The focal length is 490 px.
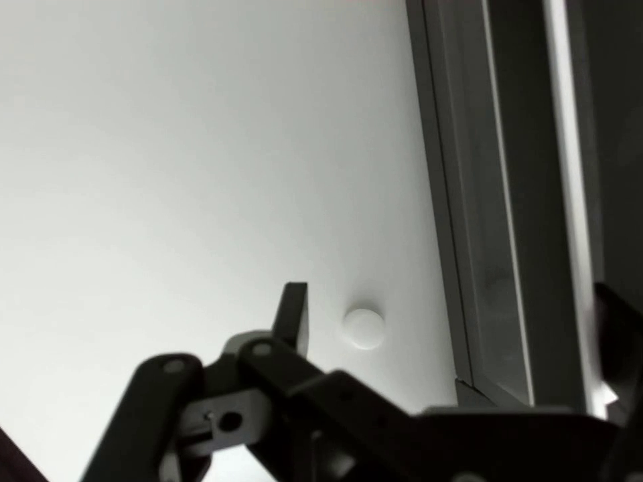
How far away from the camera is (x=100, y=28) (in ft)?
1.00

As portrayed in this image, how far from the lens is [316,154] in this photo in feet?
1.09

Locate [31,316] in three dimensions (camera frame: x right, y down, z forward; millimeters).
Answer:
(-179, 47, 316)

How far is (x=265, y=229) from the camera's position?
0.33 metres

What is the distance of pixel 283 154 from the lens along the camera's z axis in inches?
12.94

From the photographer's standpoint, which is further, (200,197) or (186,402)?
(200,197)

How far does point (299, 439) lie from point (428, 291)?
27.0 centimetres

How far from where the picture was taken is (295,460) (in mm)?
99

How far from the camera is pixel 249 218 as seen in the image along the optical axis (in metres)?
0.33

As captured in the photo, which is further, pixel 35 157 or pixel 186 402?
pixel 35 157

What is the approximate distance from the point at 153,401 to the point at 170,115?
25.3 cm

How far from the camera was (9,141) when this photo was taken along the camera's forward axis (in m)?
0.30

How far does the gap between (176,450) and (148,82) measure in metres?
0.28

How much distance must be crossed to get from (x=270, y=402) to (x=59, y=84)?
280 millimetres

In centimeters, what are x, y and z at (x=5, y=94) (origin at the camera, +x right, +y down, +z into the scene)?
(-18.6, -8.6, 30.2)

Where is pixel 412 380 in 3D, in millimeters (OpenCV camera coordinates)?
(67, 103, 359)

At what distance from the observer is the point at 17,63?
0.989 ft

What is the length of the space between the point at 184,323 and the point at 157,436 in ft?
0.82

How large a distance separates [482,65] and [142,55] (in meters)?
0.20

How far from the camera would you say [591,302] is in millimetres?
138
